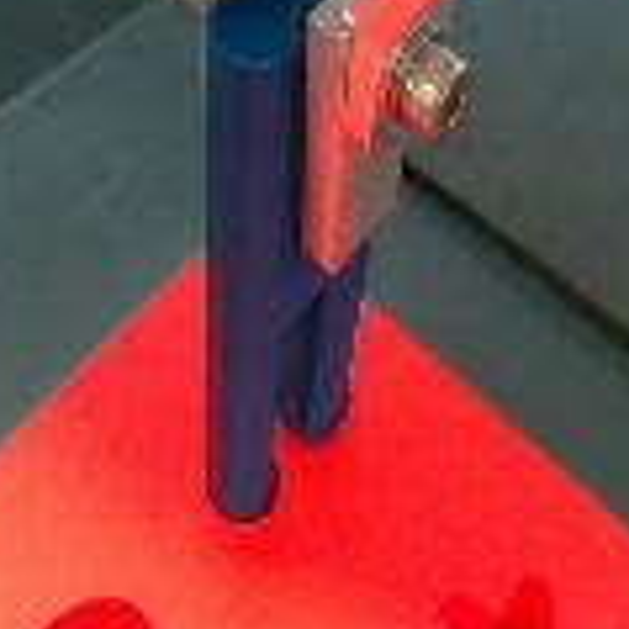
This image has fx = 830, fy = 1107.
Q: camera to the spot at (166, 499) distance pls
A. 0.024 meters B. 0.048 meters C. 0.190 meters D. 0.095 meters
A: C
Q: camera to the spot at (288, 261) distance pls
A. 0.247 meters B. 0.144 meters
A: B
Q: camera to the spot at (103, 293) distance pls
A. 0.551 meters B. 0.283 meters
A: B
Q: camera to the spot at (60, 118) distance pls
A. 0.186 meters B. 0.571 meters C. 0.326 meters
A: C
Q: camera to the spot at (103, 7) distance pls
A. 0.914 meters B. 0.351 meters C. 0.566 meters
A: B
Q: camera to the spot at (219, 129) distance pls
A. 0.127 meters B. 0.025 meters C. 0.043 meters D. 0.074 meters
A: A
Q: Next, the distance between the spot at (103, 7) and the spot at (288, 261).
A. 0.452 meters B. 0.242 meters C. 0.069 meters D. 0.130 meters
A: B
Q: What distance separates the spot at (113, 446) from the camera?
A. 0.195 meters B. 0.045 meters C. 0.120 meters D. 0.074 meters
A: A
